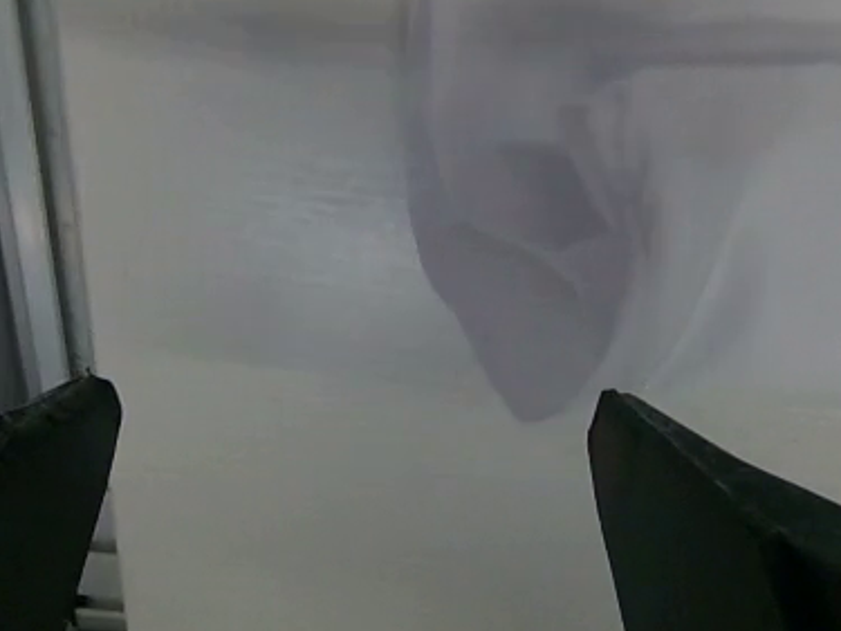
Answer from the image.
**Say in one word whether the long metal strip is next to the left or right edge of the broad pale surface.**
left

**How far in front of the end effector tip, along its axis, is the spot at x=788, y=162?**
roughly 76 millimetres

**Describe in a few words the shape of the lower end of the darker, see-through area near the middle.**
tapering to a blunt point

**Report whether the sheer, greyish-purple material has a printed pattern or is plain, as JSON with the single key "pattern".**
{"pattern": "plain"}

